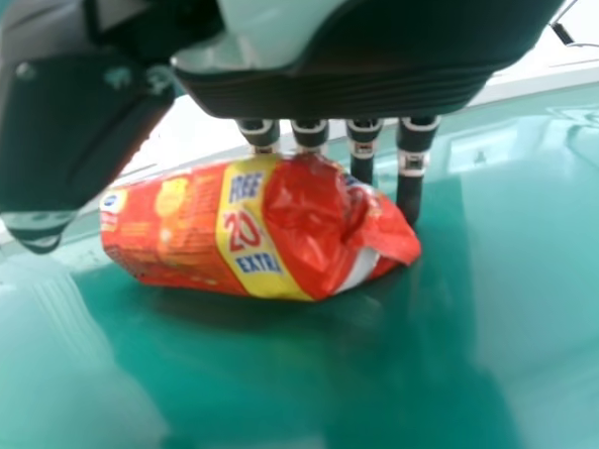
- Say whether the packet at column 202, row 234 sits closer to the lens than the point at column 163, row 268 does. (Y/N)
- Y
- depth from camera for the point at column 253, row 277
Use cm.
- It's 12.3 centimetres away.
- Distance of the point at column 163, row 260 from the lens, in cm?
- 13.6 centimetres.
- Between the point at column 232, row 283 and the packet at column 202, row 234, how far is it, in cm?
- Looks like 2.0 centimetres.
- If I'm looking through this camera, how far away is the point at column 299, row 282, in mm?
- About 113 millimetres from the camera.
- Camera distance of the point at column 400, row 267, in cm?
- The point at column 400, row 267 sits about 14.2 centimetres away.
